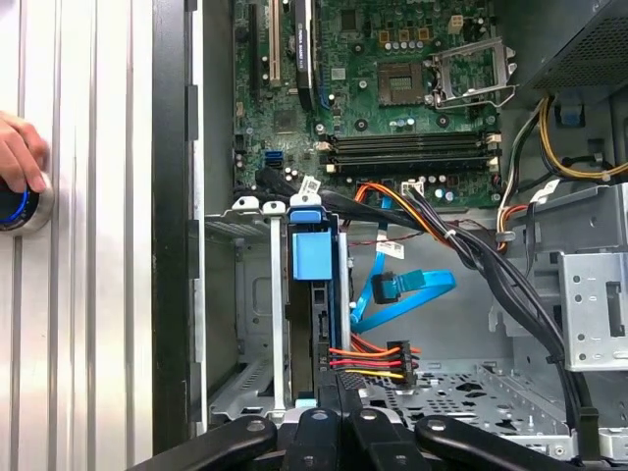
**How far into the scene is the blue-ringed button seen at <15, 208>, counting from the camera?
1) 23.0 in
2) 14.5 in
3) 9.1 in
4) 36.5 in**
2)

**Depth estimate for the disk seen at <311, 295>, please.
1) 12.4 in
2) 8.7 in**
2)

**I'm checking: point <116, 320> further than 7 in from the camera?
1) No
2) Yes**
2)

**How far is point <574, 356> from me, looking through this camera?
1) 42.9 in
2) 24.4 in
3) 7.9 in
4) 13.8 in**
3)

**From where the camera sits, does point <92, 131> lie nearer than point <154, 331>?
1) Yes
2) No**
2)

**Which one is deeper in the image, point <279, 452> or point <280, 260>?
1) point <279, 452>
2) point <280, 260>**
2)

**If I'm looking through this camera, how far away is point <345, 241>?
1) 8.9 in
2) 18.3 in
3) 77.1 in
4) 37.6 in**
1)

